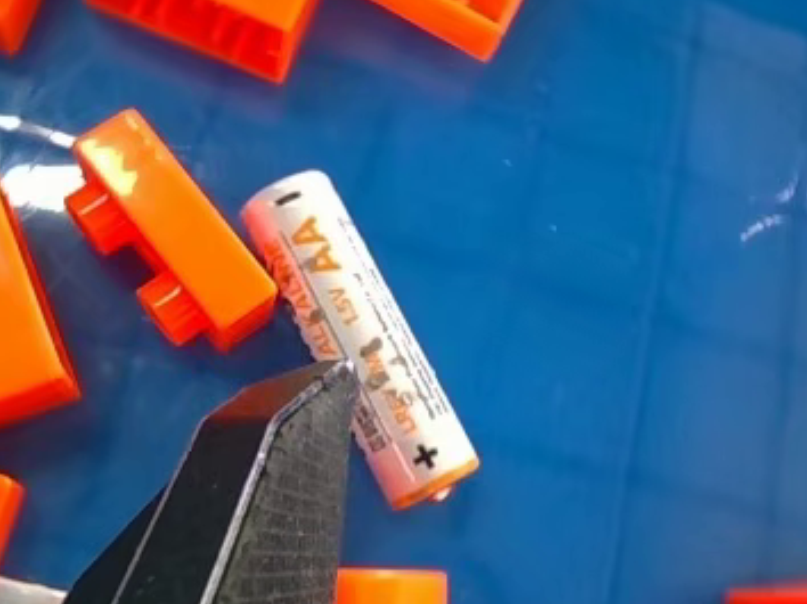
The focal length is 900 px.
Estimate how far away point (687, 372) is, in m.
0.156
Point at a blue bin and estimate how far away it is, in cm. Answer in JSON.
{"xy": [644, 229], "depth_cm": 16.0}
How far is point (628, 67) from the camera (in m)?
0.166
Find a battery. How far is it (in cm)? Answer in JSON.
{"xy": [420, 454], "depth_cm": 12.6}
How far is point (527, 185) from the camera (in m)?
0.156
